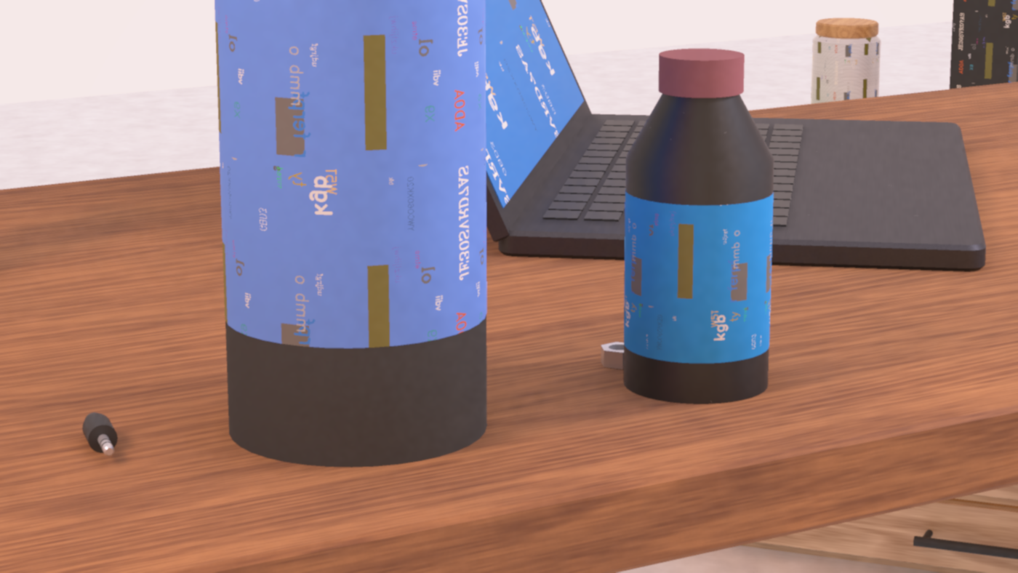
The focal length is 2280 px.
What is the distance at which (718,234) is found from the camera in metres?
0.791

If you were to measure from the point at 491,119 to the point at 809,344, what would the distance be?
250mm

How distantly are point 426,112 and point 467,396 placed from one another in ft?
0.325

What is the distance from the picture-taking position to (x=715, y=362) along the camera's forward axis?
80.2 centimetres

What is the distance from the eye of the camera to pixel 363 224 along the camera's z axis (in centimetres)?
71.9

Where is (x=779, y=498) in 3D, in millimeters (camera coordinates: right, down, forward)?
(90, 70, 755)

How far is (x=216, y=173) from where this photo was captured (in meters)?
1.215

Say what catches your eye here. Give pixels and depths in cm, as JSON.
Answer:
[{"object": "laptop", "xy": [819, 171], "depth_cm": 115.5}]

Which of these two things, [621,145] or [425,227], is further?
[621,145]

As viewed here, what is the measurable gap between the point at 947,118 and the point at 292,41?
0.748m

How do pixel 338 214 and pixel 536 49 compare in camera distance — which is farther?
pixel 536 49

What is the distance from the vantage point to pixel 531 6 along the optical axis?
127.5 cm

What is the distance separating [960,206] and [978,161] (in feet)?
0.591

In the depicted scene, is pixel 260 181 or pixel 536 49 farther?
pixel 536 49

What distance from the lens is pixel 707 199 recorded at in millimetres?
787

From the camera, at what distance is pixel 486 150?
3.416ft

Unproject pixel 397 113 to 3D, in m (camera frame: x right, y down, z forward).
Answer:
(-0.035, -0.054, 0.713)

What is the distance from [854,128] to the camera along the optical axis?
4.185ft
